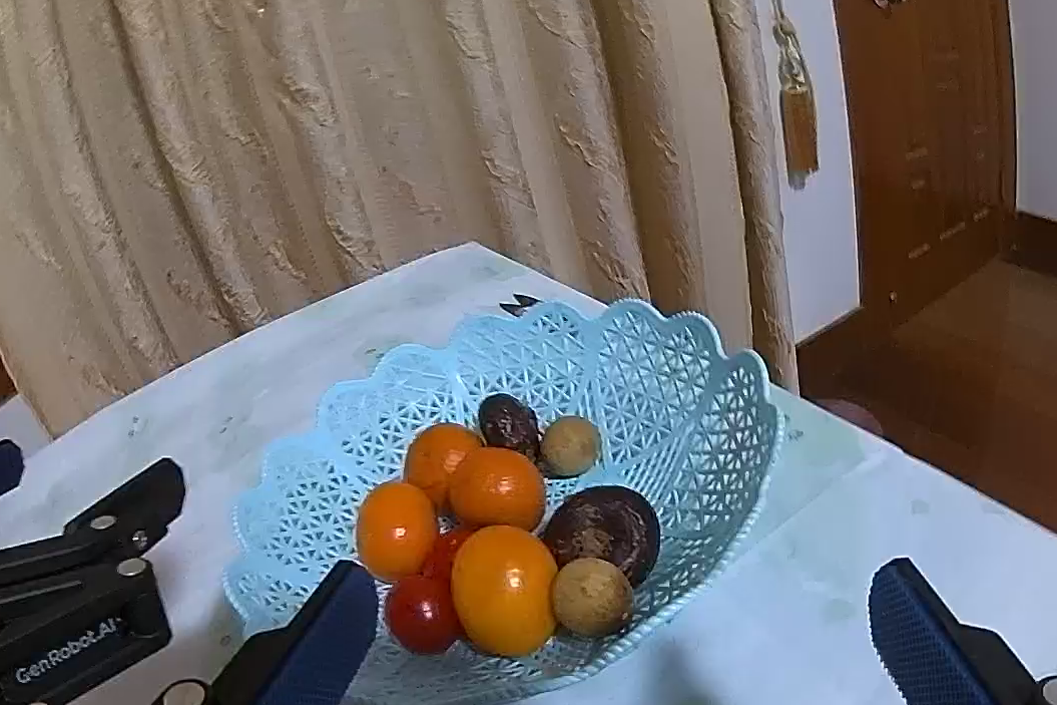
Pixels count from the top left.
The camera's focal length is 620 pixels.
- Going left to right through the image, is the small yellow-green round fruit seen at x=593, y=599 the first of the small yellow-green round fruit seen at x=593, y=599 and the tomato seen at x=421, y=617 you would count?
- no
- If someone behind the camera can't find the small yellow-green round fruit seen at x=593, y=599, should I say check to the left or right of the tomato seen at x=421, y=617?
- right
